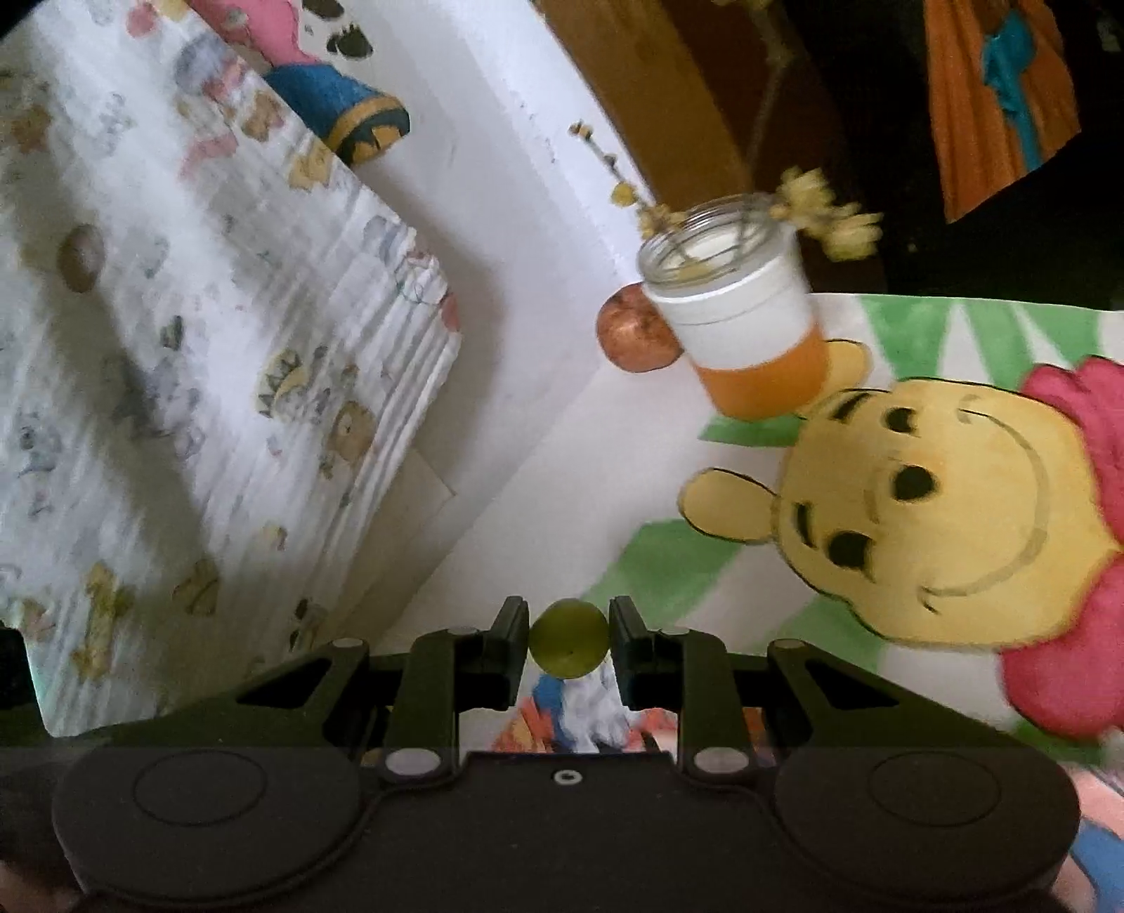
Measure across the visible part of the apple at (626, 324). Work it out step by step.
Real span ≈ 6.1 cm
Edge pixels: (609, 298), (656, 369)
Apparent span = sqrt((656 - 609)^2 + (369 - 298)^2) = 85 px
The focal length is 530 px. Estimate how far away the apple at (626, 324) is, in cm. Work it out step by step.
Distance = focal length * real span / apparent span = 530 * 6.1 / 85 = 38.0 cm
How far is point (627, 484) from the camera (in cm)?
31.4
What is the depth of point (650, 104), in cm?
26.6
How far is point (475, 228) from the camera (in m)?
0.326
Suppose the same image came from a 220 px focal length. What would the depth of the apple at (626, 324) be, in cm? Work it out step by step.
Distance = focal length * real span / apparent span = 220 * 6.1 / 85 = 15.8 cm
